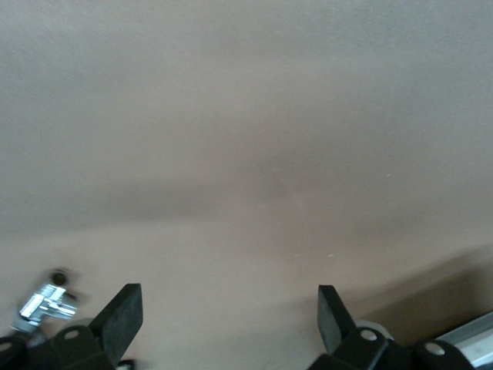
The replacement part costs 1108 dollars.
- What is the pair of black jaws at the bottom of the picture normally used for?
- Gripping and holding objects
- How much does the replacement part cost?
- The replacement part costs 1108 dollars.
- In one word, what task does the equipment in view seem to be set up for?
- Grasping
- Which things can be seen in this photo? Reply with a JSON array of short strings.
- ["two black gripper fingers", "shiny silver metal object", "plain pale surface", "silver-grey edge at the lower right"]
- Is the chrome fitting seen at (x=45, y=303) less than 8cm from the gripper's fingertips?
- No.
